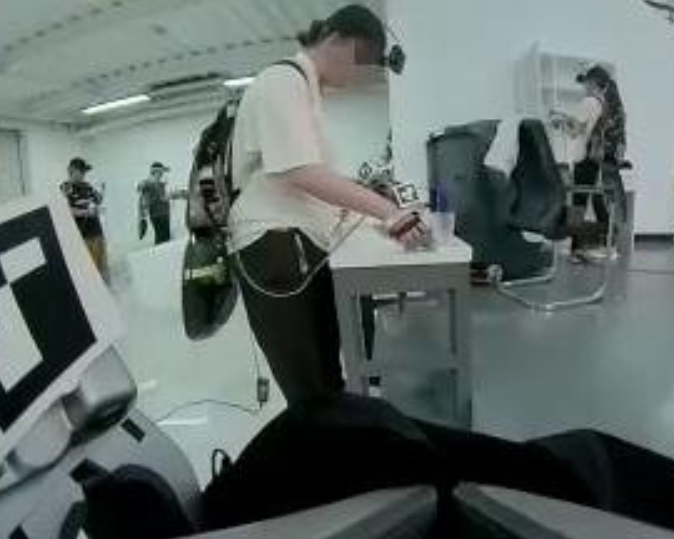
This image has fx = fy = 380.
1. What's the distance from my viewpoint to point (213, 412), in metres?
1.83 meters
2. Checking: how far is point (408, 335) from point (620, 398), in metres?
0.78 meters
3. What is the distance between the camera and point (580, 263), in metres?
2.50 meters
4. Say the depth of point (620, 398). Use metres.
0.98 meters
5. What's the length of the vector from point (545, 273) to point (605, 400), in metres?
1.39 meters
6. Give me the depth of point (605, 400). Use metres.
0.99 meters
